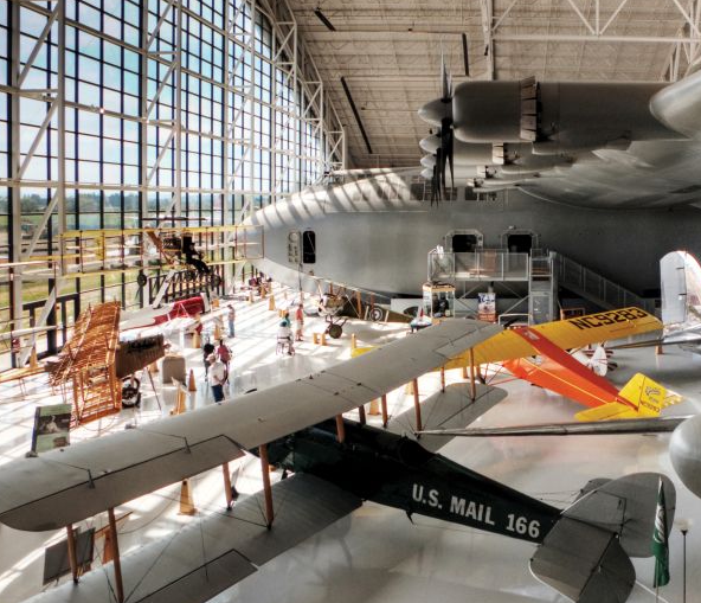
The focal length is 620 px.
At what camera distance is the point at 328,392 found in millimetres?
7536

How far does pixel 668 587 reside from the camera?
7.15m

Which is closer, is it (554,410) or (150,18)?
(554,410)

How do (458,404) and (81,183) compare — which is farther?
(81,183)

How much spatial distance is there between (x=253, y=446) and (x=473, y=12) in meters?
34.9

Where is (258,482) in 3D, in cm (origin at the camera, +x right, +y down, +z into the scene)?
(-150, 298, 1037)

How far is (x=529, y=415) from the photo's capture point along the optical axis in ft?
43.9

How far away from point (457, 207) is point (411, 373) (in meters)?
13.6

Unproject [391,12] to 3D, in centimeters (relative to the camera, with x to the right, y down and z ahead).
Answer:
(234, -1650, 3544)

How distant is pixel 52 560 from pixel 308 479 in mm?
3031

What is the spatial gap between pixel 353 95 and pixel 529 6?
16.4 m

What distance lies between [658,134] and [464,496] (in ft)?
19.3

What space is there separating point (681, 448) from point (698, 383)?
43.6ft

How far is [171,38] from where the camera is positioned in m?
30.0

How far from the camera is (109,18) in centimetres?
2566

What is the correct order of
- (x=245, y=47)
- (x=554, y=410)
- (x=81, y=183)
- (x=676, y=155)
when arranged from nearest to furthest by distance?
1. (x=676, y=155)
2. (x=554, y=410)
3. (x=81, y=183)
4. (x=245, y=47)

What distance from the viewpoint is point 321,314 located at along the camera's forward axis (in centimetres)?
2844

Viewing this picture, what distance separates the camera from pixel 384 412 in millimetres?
9295

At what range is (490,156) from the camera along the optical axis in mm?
13282

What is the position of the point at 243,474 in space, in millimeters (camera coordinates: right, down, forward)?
(-1811, 2932, 10703)

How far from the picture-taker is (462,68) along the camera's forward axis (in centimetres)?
4094

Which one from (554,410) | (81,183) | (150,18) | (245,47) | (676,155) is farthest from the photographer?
(245,47)

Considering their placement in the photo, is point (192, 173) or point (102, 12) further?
point (192, 173)
